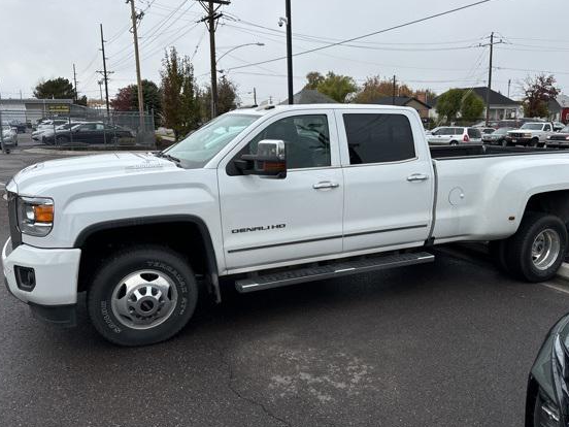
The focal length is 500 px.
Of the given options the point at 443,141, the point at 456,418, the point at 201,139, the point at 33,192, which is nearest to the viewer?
the point at 456,418

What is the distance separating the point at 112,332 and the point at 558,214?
16.4 ft

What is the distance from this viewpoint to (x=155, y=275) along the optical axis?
400 cm

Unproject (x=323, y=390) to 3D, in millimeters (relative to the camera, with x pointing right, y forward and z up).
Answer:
(268, 3430, -1219)

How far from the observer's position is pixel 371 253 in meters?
4.81

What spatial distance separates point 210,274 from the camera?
13.6 ft

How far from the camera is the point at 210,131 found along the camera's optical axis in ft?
16.5

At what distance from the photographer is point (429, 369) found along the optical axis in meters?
3.66

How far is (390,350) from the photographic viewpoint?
398 cm

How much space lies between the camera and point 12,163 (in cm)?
1996

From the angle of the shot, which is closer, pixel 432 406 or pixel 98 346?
pixel 432 406

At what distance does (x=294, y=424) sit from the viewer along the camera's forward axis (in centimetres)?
304

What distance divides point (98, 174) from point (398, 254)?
2.99 metres

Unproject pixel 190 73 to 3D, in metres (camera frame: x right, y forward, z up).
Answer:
(-5.28, 27.97, 7.84)

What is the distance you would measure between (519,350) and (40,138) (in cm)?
3199

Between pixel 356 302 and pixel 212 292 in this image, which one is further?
pixel 356 302

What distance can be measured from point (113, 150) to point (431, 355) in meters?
27.0

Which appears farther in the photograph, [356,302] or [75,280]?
[356,302]

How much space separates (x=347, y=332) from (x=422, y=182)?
1.67m

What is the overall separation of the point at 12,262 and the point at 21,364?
0.76 m

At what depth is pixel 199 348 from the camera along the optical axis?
4.04 m

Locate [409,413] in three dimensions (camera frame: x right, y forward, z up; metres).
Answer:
(0.80, 3.15, -1.27)

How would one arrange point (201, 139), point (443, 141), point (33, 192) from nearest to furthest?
point (33, 192), point (201, 139), point (443, 141)
